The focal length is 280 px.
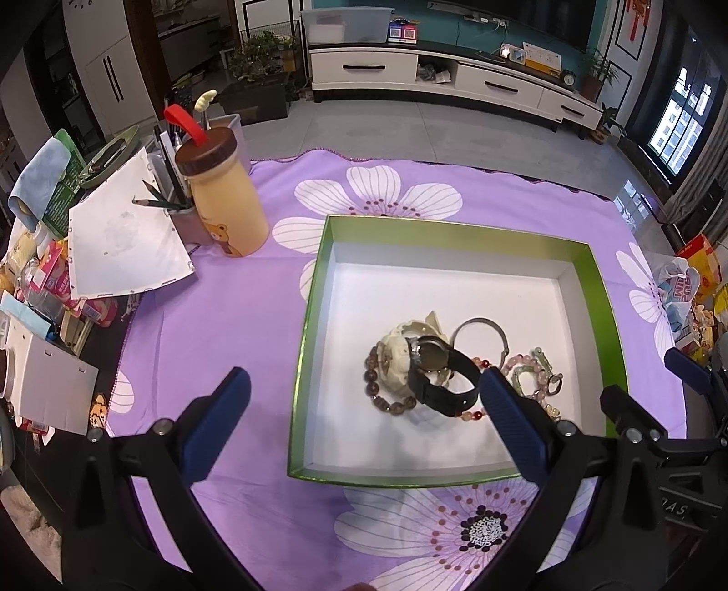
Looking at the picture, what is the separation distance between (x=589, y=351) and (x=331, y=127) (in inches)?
57.13

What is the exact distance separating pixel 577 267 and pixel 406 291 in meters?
0.20

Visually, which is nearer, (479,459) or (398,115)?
(479,459)

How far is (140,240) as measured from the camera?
245 mm

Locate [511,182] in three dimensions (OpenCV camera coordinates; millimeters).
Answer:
(239, -173, 384)

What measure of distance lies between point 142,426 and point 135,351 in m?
0.09

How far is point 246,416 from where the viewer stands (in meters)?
0.22

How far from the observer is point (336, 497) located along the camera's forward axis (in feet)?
0.60

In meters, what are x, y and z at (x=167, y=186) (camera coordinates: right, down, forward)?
(-0.247, -0.129, 0.270)

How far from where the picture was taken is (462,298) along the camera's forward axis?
27.6 centimetres

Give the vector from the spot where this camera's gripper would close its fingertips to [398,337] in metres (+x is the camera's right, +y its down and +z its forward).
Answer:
(0.027, 0.003, 0.085)

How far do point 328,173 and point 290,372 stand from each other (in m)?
0.28

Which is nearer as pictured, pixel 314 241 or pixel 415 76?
pixel 314 241

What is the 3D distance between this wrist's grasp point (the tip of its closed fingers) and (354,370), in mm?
117

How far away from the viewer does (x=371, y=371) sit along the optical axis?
9.17 inches

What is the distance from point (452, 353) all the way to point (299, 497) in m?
0.18

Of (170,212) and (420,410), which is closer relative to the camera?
(420,410)

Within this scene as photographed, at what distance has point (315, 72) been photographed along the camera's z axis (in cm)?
123.8

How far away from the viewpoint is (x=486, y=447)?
0.20 meters

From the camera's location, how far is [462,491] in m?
0.18

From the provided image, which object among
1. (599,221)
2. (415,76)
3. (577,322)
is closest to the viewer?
(577,322)

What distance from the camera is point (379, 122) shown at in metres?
1.31

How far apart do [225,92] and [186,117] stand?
4.999 feet

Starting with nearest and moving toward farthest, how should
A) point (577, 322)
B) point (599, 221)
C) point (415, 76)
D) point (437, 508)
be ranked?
point (437, 508) → point (577, 322) → point (599, 221) → point (415, 76)

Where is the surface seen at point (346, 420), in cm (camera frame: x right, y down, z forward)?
(-1.5, 11.1, 21.8)

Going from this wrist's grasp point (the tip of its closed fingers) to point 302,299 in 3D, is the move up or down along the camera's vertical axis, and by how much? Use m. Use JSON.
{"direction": "up", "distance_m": 0.024}

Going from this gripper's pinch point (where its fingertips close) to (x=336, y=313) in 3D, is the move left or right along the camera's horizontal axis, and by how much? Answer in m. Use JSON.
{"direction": "left", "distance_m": 0.026}
